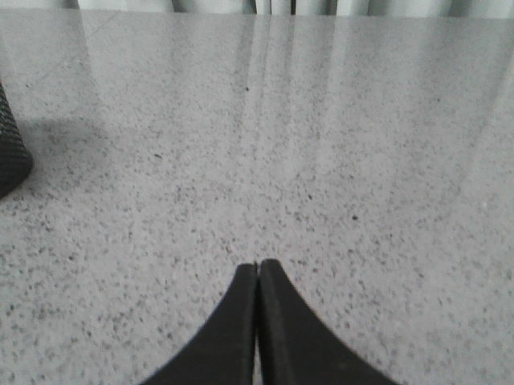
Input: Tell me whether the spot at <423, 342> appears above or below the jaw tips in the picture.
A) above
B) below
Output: B
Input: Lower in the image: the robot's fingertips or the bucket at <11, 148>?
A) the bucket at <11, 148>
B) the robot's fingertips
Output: B
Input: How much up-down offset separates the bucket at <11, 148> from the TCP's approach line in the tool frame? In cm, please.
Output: Up 1.2 centimeters
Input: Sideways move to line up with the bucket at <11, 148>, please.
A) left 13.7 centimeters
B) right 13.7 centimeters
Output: A
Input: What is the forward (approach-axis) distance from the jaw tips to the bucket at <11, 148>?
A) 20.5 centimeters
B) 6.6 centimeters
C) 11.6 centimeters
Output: C
